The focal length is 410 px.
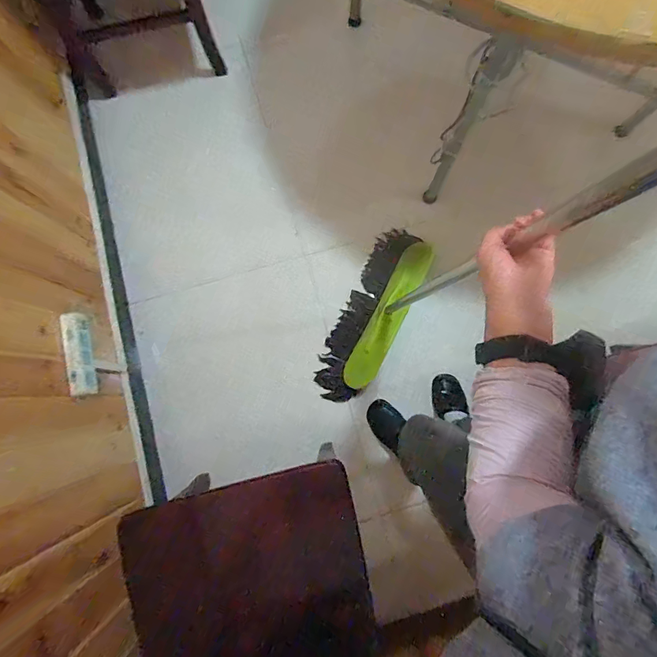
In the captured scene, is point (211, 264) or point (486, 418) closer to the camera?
point (486, 418)

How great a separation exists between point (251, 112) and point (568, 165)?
1.095m

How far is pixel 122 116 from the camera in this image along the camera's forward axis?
1345 millimetres

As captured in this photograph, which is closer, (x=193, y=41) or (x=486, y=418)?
(x=486, y=418)

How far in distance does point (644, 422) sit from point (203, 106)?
5.332ft

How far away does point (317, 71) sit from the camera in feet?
4.985

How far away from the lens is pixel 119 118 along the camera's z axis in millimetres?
1335

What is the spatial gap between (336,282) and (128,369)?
64.2 cm

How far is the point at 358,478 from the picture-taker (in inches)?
45.94

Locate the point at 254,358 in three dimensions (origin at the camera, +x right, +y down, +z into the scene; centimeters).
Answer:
(-21.7, 8.8, 122.6)

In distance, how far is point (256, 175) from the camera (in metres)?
1.521

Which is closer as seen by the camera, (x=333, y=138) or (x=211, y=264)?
(x=211, y=264)

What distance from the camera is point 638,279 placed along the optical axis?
1.219 metres

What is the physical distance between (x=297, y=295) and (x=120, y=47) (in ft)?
3.156

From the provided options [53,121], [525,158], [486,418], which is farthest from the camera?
[525,158]

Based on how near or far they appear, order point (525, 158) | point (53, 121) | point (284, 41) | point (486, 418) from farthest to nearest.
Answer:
point (284, 41)
point (525, 158)
point (53, 121)
point (486, 418)

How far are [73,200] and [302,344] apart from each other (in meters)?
0.730

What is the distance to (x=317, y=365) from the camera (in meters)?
1.235

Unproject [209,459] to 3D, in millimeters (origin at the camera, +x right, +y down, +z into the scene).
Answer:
(-322, 354, 1133)

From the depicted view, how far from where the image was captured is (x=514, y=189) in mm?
1323

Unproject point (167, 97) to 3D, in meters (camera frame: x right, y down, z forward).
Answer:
(-0.559, -0.799, 1.412)

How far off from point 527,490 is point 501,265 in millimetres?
231

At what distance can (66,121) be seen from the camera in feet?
3.828
